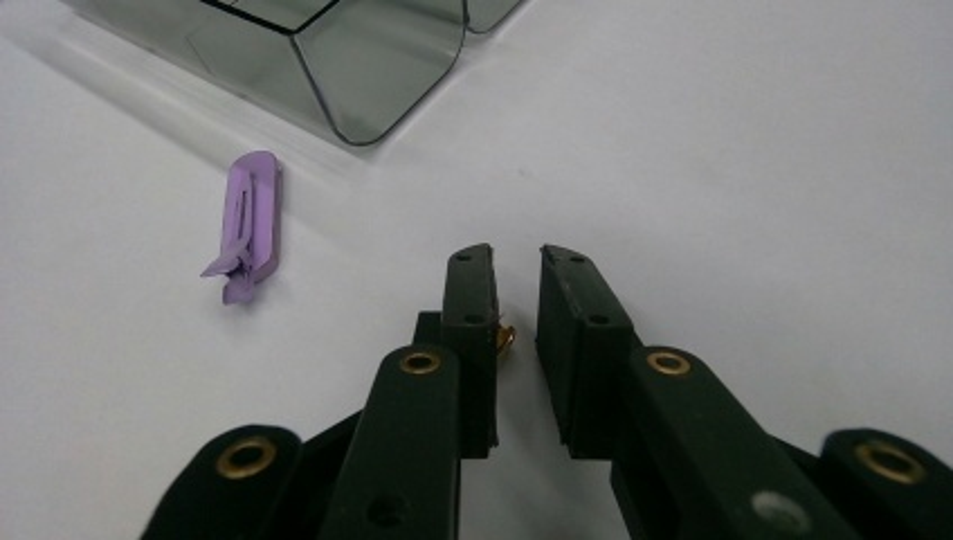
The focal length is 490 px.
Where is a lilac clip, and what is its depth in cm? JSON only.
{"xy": [246, 262], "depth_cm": 12.5}
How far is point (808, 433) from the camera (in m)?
0.097
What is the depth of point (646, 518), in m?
0.064
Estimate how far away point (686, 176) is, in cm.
13.2
